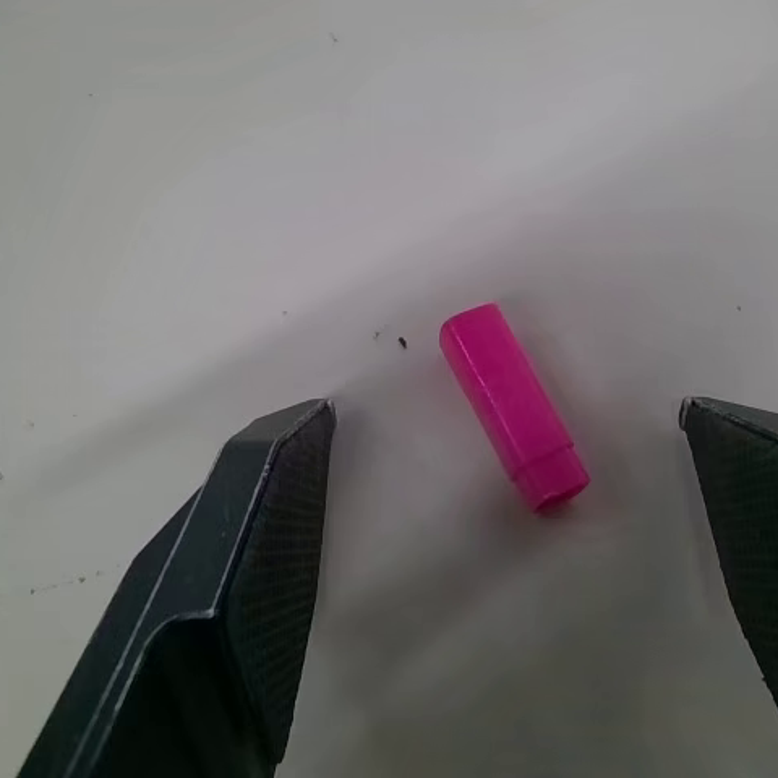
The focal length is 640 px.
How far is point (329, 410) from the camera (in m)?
0.10
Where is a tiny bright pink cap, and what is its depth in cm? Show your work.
Location: (512, 406)
Edge pixels: (461, 311), (564, 501)
Size in pixels = √((564 − 461)² + (501 − 311)²) = 216 px
Actual size ≈ 3.3 cm
Depth = focal length × actual size / size in pixels = 640 × 3.3 / 216 = 9.8 cm
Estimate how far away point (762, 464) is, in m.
0.08
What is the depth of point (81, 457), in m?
0.11
